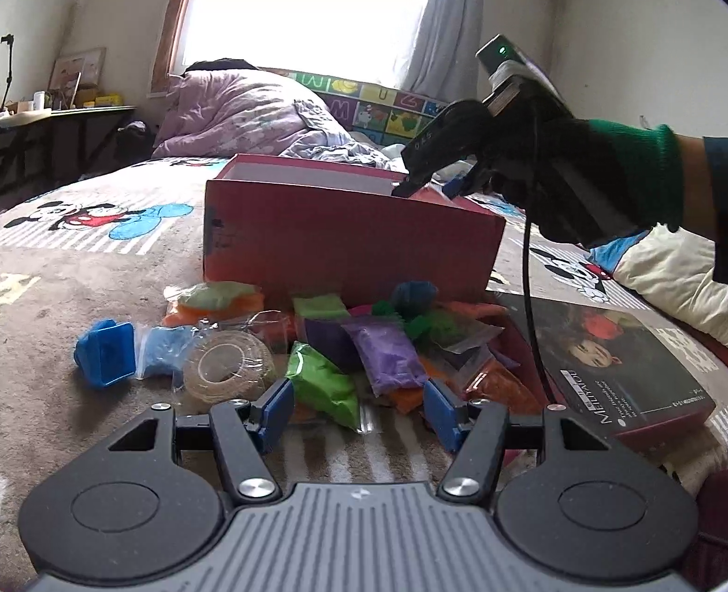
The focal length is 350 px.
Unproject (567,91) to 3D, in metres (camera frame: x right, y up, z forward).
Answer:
(1.190, 1.198, 1.526)

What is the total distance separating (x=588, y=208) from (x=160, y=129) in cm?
144.1

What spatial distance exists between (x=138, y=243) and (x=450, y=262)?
0.35m

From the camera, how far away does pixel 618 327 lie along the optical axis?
340 mm

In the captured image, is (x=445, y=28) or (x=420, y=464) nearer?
(x=420, y=464)

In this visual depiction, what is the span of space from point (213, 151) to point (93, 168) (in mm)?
1023

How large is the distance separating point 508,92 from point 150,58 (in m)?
1.92

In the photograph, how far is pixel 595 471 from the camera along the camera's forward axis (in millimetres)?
52

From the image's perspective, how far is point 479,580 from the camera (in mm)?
36

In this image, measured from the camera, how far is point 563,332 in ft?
0.98

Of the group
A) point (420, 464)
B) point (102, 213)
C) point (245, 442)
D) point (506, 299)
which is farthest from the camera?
point (102, 213)

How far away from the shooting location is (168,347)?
19.7 centimetres

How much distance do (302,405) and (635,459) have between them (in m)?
0.17

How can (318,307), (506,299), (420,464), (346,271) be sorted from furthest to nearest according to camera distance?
(506,299) → (346,271) → (318,307) → (420,464)

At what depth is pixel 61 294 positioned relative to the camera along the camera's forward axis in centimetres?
22.7

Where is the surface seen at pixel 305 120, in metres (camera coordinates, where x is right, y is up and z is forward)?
(-0.216, 0.660, 1.180)

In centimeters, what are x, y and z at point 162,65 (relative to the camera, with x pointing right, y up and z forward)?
(-102.4, 118.4, 127.1)

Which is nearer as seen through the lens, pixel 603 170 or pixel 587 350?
pixel 603 170

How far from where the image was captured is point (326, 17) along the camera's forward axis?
138.0 cm

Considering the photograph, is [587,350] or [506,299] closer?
[587,350]

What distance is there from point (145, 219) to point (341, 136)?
0.96 meters

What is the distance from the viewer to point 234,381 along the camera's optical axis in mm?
163

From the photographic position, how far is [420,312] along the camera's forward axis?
11.16 inches
